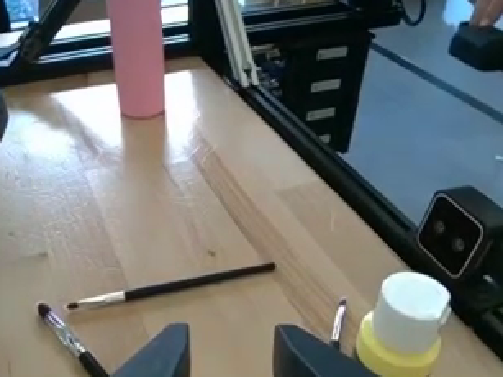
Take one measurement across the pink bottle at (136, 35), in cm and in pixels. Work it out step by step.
Physical size ≈ 4.6 cm
Endpoints: (112, 37), (161, 34)
Size in pixels = √((161 - 112)² + (37 - 34)²) = 49 px
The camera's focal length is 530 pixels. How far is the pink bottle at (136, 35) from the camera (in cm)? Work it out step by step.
Distance from the camera = focal length × physical size / size in pixels = 530 × 4.6 / 49 = 49.8 cm
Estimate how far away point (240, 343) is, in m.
0.320
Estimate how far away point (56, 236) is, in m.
0.399
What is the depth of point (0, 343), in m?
0.323
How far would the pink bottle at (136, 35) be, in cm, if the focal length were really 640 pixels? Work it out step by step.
Distance from the camera = focal length × physical size / size in pixels = 640 × 4.6 / 49 = 60.1 cm
